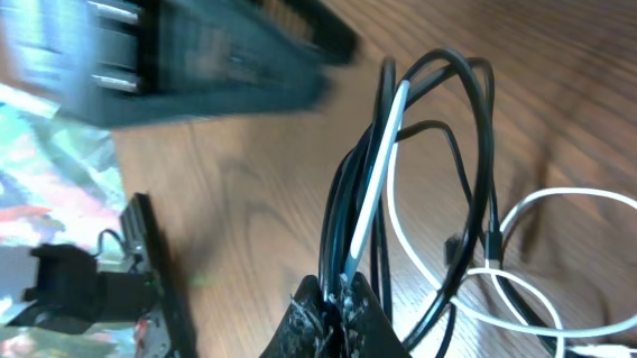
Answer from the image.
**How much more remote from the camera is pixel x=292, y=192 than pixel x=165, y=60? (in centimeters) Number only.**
28.7

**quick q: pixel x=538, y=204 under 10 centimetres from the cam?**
no

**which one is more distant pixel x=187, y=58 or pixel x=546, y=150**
pixel x=546, y=150

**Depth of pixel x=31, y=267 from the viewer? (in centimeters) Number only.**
39.1

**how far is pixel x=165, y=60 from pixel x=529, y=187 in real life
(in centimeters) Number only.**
24.0

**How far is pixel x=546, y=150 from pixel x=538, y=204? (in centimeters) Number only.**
3.9

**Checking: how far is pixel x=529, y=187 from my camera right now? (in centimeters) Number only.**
24.9

